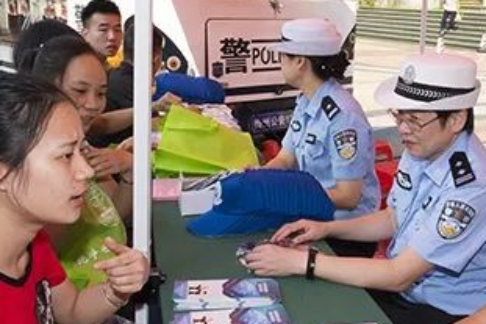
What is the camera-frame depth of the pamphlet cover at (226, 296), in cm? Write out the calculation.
Edges: (172, 296), (279, 292)
True size across the line of sight ≈ 27.1 cm
Size in pixels = √((279 - 172)² + (296 - 292)²) = 107 px
Focal length ≈ 670 px
Distance = focal length × true size / size in pixels = 670 × 27.1 / 107 = 169.7 cm
